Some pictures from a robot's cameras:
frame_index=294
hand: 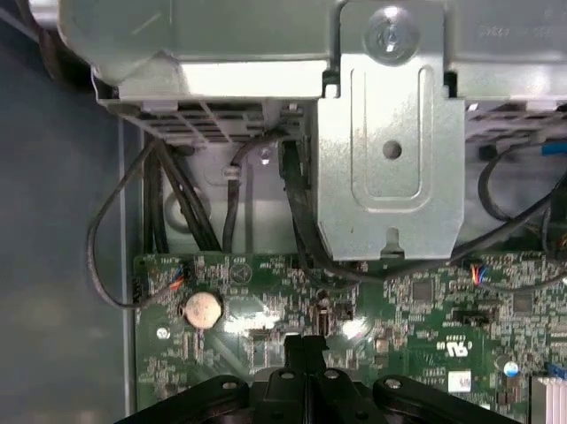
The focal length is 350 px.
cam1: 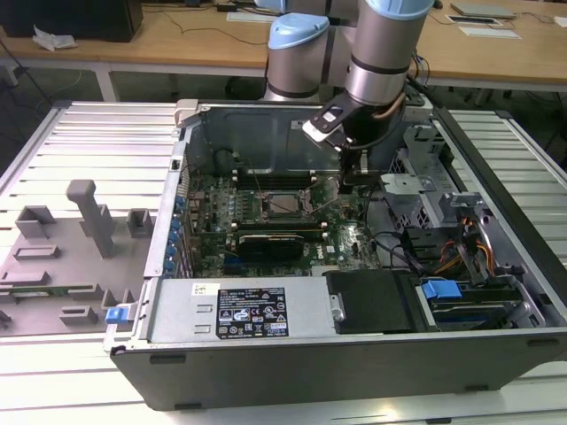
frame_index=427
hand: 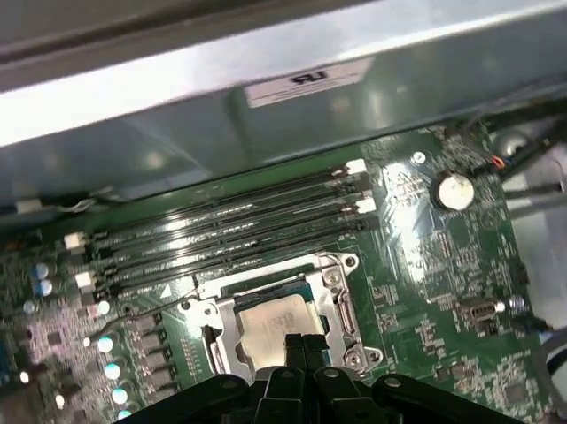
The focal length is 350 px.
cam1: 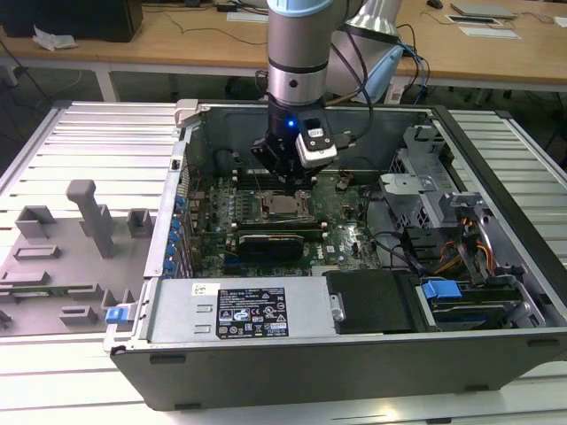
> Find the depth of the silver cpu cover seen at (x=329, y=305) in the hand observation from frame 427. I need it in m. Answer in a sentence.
In camera coordinates, the silver cpu cover seen at (x=329, y=305) in the hand observation from frame 427 has a depth of 0.190 m.
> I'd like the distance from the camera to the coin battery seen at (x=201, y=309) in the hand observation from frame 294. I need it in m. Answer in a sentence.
From where the picture was taken, the coin battery seen at (x=201, y=309) in the hand observation from frame 294 is about 0.191 m away.
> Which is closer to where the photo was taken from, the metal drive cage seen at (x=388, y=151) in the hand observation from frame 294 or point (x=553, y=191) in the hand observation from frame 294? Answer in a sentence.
Comparing how far the metal drive cage seen at (x=388, y=151) in the hand observation from frame 294 and point (x=553, y=191) in the hand observation from frame 294 are from the camera, the nearer is the metal drive cage seen at (x=388, y=151) in the hand observation from frame 294.
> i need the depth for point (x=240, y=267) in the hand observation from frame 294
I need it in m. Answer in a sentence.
From the look of it, point (x=240, y=267) in the hand observation from frame 294 is 0.197 m from the camera.
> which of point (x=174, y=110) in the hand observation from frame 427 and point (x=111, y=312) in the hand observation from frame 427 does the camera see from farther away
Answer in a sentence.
Of point (x=174, y=110) in the hand observation from frame 427 and point (x=111, y=312) in the hand observation from frame 427, the more distant from the viewpoint is point (x=111, y=312) in the hand observation from frame 427.
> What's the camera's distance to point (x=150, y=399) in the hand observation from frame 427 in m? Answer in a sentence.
Seen from the camera, point (x=150, y=399) in the hand observation from frame 427 lies at a depth of 0.193 m.
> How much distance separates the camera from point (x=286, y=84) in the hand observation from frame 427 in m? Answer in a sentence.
Point (x=286, y=84) in the hand observation from frame 427 is at a depth of 0.083 m.
